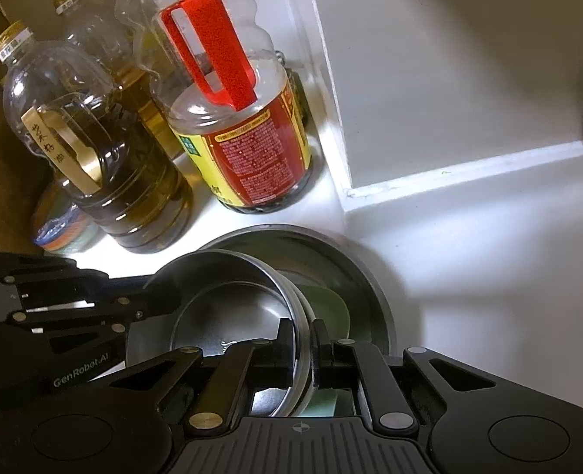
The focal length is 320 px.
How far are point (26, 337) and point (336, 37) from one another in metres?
0.212

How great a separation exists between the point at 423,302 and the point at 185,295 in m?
0.190

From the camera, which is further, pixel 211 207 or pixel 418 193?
pixel 211 207

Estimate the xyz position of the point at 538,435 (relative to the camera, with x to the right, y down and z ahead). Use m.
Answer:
(0.048, 0.038, 0.040)

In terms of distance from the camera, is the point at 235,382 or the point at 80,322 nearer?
the point at 235,382

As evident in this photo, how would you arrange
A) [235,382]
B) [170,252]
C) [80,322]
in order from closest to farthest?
[235,382], [80,322], [170,252]

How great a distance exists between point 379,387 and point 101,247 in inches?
16.78

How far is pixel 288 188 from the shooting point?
32.4cm

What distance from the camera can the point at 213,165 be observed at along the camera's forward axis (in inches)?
11.02

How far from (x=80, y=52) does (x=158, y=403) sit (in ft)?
0.947

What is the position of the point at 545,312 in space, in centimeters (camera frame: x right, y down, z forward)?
(22.8, 6.6, 22.0)

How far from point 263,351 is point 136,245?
289 mm

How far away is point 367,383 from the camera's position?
2.73 inches

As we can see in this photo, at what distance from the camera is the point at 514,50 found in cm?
16.6

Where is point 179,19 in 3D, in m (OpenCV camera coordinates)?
(-0.078, -0.152, 0.179)

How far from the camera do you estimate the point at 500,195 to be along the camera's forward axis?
0.929 feet

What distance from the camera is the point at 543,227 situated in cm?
26.0

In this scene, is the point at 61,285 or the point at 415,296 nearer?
the point at 61,285

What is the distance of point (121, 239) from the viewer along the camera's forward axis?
1.062ft

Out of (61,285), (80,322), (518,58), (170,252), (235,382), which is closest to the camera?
(235,382)

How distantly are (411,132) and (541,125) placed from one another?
0.512 feet

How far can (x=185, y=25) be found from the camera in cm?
18.4

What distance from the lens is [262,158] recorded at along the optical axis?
280mm
